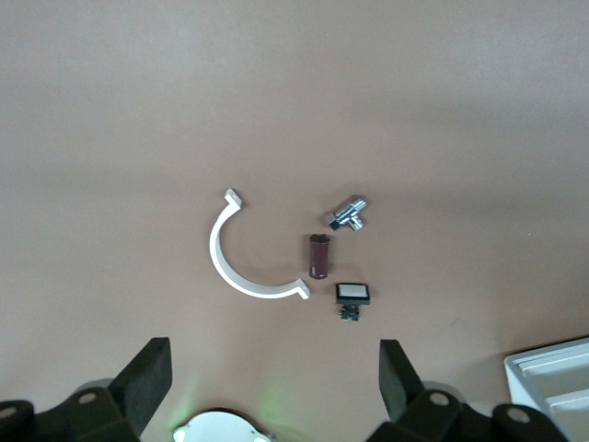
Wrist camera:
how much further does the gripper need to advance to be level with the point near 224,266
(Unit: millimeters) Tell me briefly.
Roughly 378 mm.

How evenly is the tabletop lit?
The light is soft and mostly even, with faint shadows around the items and a slight green glow near the bottom.

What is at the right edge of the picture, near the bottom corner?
A pale tray or bin, partly in view

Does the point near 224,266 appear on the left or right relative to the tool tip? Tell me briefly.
The point near 224,266? left.

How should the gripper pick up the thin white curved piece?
Close the fingers gently across the narrow width of its arc so it doesn't twist or bend.

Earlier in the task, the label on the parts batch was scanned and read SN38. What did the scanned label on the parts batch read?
SN38

